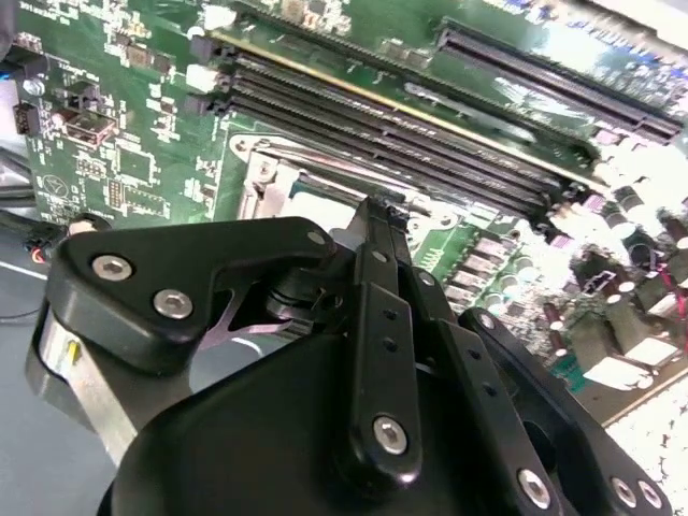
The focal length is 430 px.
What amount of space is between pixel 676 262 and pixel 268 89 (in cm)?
18.5

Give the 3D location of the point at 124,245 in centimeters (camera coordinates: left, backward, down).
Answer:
(4.0, -7.8, -0.2)

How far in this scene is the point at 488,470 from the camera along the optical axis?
66mm

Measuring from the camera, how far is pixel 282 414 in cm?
6.7

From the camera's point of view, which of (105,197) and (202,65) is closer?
(202,65)

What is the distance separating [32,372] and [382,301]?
7.0cm

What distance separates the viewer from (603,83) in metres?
0.145

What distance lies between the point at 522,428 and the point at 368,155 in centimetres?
12.1

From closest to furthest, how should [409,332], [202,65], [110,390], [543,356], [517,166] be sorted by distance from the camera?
[110,390] < [409,332] < [202,65] < [517,166] < [543,356]

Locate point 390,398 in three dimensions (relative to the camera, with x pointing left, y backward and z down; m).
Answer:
(-0.008, -0.069, 0.023)

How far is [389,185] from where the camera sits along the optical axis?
0.585ft

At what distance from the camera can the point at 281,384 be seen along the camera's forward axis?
7.2 centimetres

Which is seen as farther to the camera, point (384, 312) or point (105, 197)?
point (105, 197)

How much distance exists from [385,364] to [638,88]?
14.0 cm

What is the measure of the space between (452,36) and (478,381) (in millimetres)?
108

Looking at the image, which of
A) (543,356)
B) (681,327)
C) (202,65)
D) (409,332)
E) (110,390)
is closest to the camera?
(110,390)

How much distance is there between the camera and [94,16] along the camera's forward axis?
0.154 meters

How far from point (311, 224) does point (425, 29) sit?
8.1cm

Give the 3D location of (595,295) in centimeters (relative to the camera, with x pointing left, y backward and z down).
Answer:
(-12.3, -20.6, 1.9)

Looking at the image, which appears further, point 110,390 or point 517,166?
point 517,166

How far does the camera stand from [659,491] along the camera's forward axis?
0.267 feet

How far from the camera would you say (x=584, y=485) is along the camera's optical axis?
79 mm

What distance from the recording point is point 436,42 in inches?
5.47
